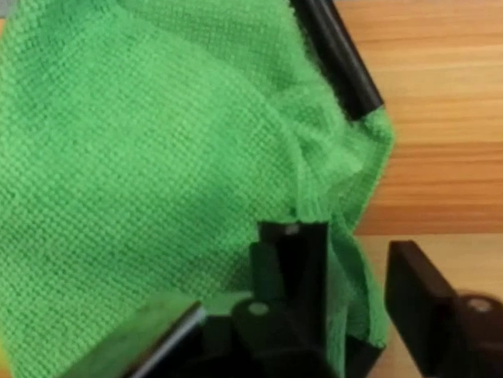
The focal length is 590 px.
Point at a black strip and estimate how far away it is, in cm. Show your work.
Pixel: (331, 38)
Edges: (313, 50), (348, 33)
Apparent span = √((348 − 313)² + (50 − 33)²) = 39 px
True span ≈ 1.1 cm
Distance = focal length × true span / apparent span = 590 × 1.1 / 39 = 16.6 cm
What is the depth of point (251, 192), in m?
0.174
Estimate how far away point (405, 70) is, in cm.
18.4
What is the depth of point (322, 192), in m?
0.174
